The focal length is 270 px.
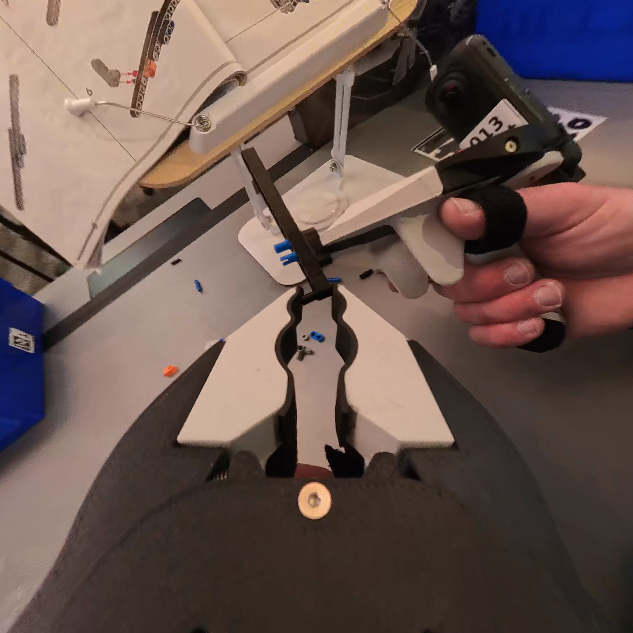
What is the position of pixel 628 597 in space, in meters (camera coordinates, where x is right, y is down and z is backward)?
(0.175, 0.157, -0.148)

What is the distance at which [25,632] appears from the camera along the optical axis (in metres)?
0.039

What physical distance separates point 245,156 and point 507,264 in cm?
16.3

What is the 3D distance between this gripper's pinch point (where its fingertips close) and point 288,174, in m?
0.390

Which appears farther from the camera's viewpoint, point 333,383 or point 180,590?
point 333,383

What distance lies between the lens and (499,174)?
0.138 meters

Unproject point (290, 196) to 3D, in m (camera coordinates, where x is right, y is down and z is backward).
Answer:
(-0.040, -0.189, -0.419)

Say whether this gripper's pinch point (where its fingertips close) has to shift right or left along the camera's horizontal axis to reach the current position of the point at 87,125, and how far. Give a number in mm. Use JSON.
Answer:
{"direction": "left", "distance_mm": 172}

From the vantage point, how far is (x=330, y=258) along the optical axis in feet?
0.465

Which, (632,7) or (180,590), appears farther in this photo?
(632,7)

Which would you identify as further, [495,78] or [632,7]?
[632,7]

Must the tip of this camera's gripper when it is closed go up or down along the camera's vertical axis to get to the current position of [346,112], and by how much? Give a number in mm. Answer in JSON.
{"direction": "up", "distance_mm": 225}

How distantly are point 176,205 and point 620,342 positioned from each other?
652 millimetres

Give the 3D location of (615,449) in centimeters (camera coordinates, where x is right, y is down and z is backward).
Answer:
(20.1, 8.9, -17.9)

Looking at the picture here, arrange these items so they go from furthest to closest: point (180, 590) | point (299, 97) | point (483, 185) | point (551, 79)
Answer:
point (551, 79), point (299, 97), point (483, 185), point (180, 590)

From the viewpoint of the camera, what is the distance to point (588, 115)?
327 millimetres

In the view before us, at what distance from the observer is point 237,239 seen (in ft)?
1.363

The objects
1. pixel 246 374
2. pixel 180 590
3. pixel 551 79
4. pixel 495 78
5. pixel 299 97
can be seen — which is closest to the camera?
pixel 180 590

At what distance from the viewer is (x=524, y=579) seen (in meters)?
0.040

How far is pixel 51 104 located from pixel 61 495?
367 millimetres

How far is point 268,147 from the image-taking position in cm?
53.2

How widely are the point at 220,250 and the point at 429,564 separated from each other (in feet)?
1.420

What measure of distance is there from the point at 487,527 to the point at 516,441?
19.9 cm

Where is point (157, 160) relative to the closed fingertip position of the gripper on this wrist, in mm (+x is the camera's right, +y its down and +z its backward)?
(-124, -106, -55)

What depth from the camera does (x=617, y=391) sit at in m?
0.193

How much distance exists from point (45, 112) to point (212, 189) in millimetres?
332

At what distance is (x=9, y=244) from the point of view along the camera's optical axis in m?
2.493
